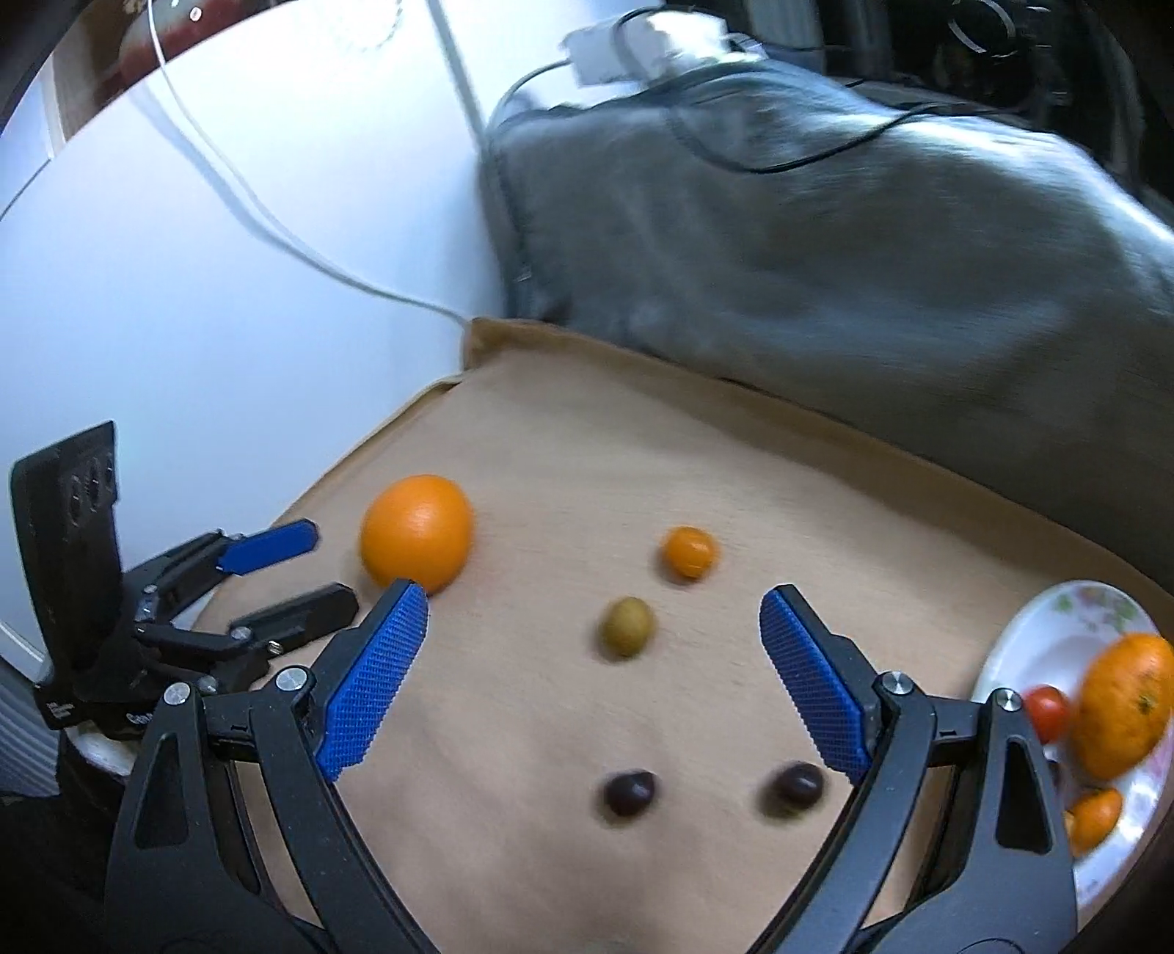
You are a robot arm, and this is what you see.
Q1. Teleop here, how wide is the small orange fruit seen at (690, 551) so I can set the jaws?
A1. About 2.7 cm.

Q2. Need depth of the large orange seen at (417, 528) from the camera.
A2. About 23.0 cm.

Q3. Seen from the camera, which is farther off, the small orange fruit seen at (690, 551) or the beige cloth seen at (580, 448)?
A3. The beige cloth.

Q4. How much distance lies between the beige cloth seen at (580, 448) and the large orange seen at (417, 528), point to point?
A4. About 11.9 cm.

